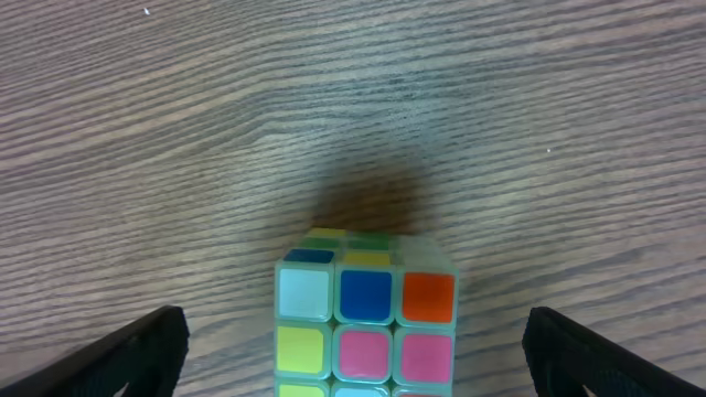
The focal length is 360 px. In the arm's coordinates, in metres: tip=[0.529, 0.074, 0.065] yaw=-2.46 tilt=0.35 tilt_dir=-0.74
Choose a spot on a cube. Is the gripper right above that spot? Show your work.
Cube: pixel (302, 338)
Going straight down, the gripper lands at: (351, 307)
Error right in the picture ≈ -0.015 m
Error up in the picture ≈ -0.009 m
Picture right, in the arm's axes = (cos(yaw), sin(yaw)) = (cos(-2.46), sin(-2.46)) = (-0.777, -0.630)
Picture up, in the arm's axes = (-sin(yaw), cos(yaw)) = (0.630, -0.777)
Move = error right × picture right + error up × picture up = -0.015 × (-0.777, -0.630) + (-0.009) × (0.630, -0.777) = (0.006, 0.016) m
Goal = tip + move = (0.529, 0.074) + (0.006, 0.016) = (0.535, 0.090) m
Length of the move = √(0.006² + 0.016²) = 0.017 m
Lined up (within 0.02 m)? 0.017 < 0.02, so yes
